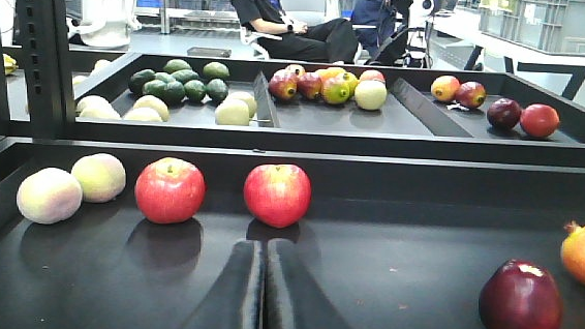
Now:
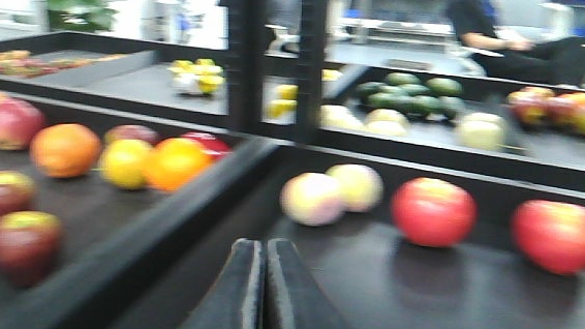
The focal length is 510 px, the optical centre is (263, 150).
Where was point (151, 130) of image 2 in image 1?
out of view
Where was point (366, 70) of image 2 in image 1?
[136, 59]
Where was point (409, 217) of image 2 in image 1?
[145, 199]
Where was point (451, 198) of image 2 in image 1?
[182, 174]
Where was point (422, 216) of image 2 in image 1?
[156, 196]
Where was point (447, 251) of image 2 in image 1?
[187, 225]
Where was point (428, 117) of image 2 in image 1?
[202, 100]
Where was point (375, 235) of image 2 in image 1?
[119, 221]
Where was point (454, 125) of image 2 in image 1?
[217, 105]
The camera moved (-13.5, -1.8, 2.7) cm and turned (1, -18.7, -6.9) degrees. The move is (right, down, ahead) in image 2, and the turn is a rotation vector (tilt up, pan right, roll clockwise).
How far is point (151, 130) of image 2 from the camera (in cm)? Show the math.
In image 1: out of view, so can't triangulate
Depth by eye ≈ 98.8 cm
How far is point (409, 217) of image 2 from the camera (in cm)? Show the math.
In image 1: (145, 199)
Lens distortion: small
With the camera's turn undone = (145, 199) rotated by (-1, 18.7, 6.9) degrees = (308, 203)
Shift in x = 308 − 409 = -101 px
Pixels from centre = 308 − 263 = 45 px
Depth = (focal length × move right − pixels from centre × move ahead) / shift = (510 × (-13.5) − 45 × 2.7) / (-101) = (-6885 − 121.5) / (-101) = -7006.5 / (-101) = 69.4 cm
